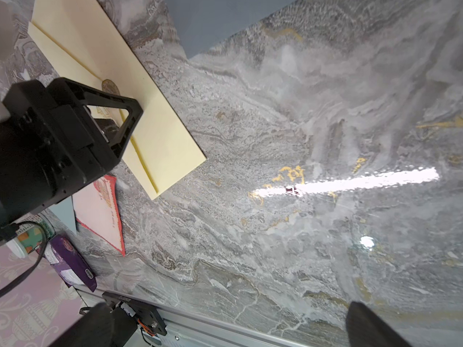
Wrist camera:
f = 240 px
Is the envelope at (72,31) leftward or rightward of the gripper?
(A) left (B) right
A
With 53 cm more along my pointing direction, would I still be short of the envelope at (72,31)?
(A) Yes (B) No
B
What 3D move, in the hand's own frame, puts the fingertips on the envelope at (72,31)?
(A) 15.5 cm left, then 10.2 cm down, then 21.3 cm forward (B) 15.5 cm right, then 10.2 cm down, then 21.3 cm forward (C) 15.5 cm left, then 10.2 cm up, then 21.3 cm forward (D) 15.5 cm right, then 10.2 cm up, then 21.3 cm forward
C
